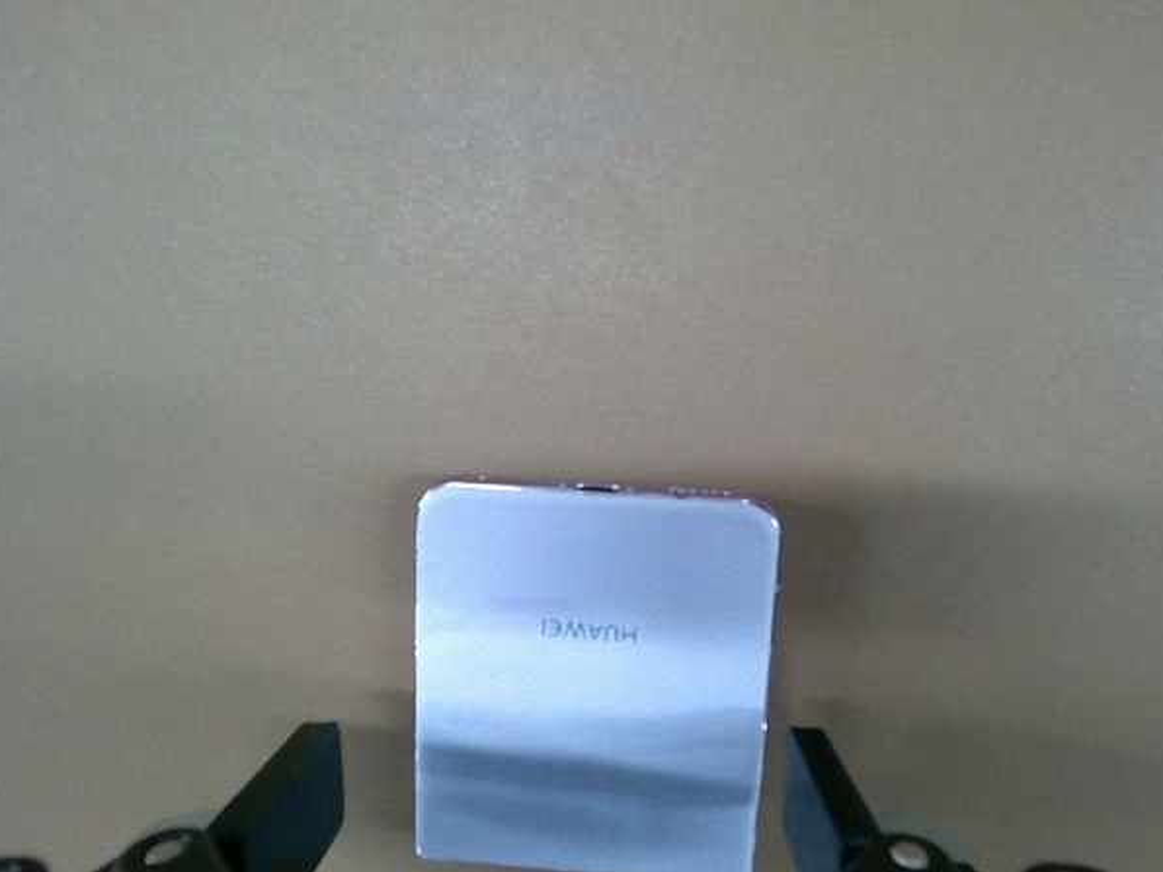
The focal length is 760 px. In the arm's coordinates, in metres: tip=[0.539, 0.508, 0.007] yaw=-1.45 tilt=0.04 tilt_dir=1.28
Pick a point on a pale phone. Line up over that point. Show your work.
Pale phone: at (596, 679)
Where the gripper would land: (569, 746)
Offset right in the image: about 0.007 m
Offset up in the image: about 0.016 m
Image right, in the arm's axes = (cos(yaw), sin(yaw)) = (cos(-1.45), sin(-1.45)) = (0.121, -0.993)
Image up, in the arm's axes = (-sin(yaw), cos(yaw)) = (0.993, 0.121)
Move = offset right * image right + offset up * image up = 0.007 * (0.121, -0.993) + 0.016 * (0.993, 0.121) = (0.017, -0.005) m
Goal = tip + move = (0.539, 0.508) + (0.017, -0.005) = (0.556, 0.503) m
Distance to move = sqrt(0.017^2 + (-0.005)^2) = 0.018 m
Lined up before the move (within 0.02 m)? 0.018 < 0.02, so yes
